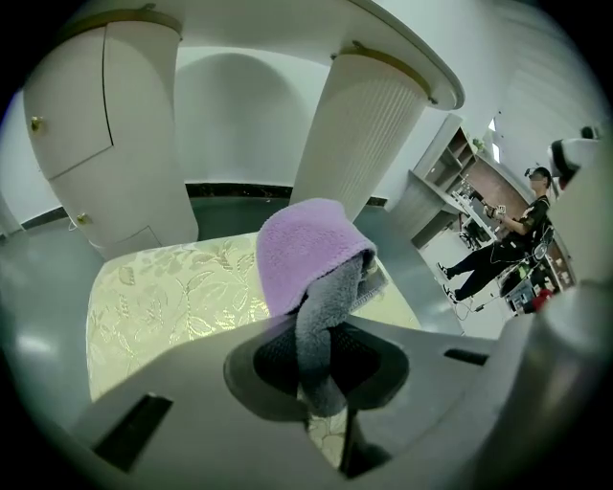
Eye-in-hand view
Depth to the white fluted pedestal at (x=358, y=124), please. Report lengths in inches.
Its depth is about 10.7in.
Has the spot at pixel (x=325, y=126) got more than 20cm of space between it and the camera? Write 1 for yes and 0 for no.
1
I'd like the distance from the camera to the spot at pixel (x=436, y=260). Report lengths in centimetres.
Looks like 159.5cm.
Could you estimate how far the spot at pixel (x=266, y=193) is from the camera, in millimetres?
Roughly 862mm from the viewpoint.
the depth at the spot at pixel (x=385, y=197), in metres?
Roughly 1.271m from the viewpoint.
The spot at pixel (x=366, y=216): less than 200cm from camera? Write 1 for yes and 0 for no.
1
